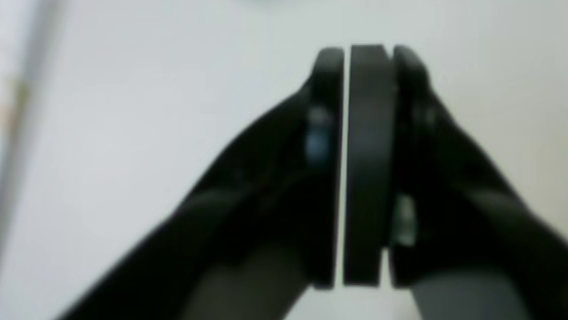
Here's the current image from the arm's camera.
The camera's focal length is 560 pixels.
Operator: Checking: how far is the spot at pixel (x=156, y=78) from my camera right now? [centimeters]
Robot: roughly 26.8 cm
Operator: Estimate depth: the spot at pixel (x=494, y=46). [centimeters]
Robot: roughly 27.2 cm
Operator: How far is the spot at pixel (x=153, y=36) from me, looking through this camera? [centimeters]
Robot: roughly 27.3 cm
